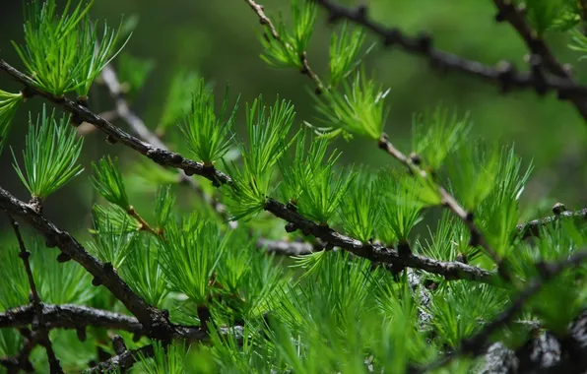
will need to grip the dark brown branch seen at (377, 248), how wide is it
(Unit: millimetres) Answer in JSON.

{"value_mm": 5}

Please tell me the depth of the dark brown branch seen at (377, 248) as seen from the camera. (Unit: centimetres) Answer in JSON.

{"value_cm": 32.1}

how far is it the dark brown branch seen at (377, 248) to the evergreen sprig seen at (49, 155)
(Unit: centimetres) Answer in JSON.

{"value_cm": 11.7}

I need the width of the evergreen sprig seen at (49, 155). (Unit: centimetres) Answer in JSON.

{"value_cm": 2.4}

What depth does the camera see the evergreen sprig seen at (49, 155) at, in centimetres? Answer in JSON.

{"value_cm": 32.4}

